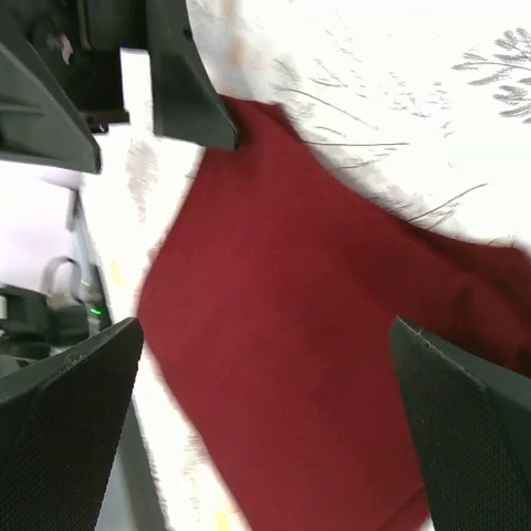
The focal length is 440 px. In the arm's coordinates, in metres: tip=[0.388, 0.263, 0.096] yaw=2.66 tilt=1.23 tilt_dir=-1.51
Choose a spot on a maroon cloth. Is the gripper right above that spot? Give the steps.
Maroon cloth: at (280, 281)
Where the gripper would land: (377, 321)
Error right in the picture ~ -0.064 m
Error up in the picture ~ 0.019 m
Picture right, in the arm's axes = (cos(yaw), sin(yaw)) = (cos(2.66), sin(2.66)) = (-0.886, 0.463)
Picture up, in the arm's axes = (-sin(yaw), cos(yaw)) = (-0.463, -0.886)
Move = error right * picture right + error up * picture up = -0.064 * (-0.886, 0.463) + 0.019 * (-0.463, -0.886) = (0.048, -0.046) m
New position = tip + move = (0.388, 0.263) + (0.048, -0.046) = (0.436, 0.217) m
Distance to move = sqrt(0.048**2 + (-0.046)**2) = 0.066 m
Lined up (within 0.02 m)? 0.066 >= 0.02, so no
